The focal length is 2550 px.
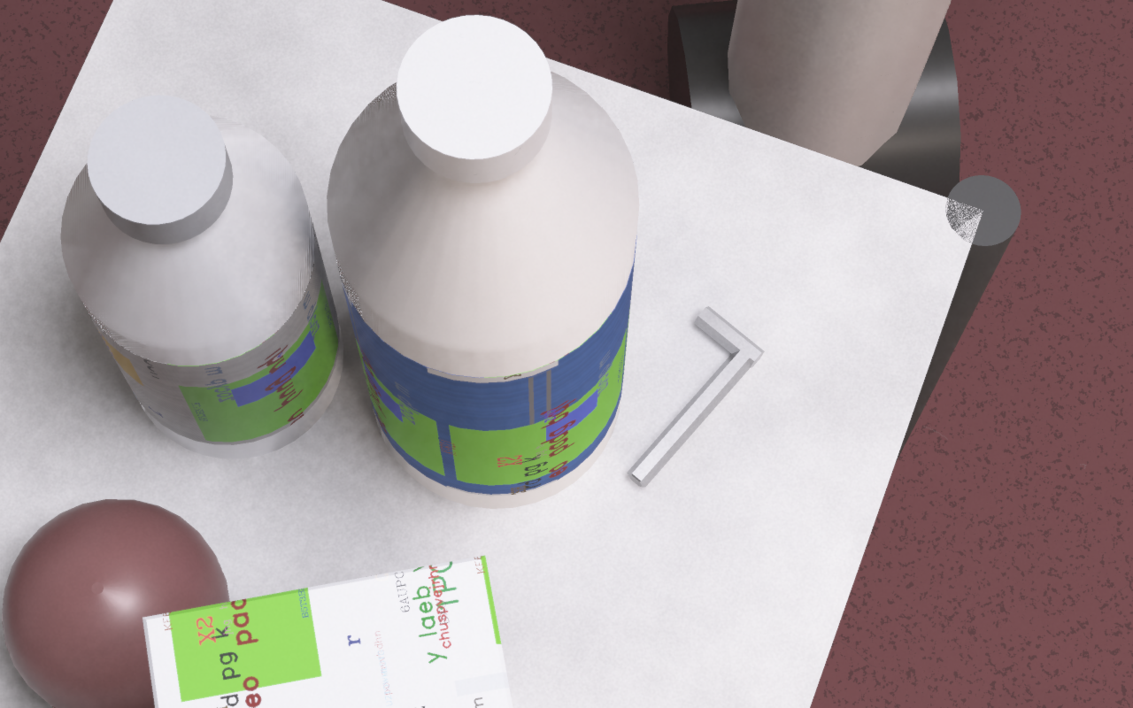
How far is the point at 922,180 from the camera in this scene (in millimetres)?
1070

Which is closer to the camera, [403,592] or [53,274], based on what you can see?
[403,592]

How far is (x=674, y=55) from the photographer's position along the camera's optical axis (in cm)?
110.3

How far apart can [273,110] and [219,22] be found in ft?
0.10

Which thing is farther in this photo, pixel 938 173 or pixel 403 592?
pixel 938 173

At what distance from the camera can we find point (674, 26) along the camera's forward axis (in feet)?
3.58

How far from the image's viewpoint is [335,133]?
71.3 cm

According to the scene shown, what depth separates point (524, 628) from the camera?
672 mm

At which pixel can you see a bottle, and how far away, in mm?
(204,277), 574 mm

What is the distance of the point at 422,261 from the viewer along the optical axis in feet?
1.73

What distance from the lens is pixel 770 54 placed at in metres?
0.97

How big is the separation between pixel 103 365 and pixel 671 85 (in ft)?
1.61

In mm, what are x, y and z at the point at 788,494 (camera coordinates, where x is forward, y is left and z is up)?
(683, -59, -38)

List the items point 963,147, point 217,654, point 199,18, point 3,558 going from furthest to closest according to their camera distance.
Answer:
point 963,147, point 199,18, point 3,558, point 217,654

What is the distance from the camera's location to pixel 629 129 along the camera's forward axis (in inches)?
28.09

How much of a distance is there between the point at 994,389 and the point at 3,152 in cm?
48.5

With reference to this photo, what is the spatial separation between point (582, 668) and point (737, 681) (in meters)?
0.04

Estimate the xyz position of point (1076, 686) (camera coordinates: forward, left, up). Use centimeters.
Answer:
(115.3, -23.1, -15.0)
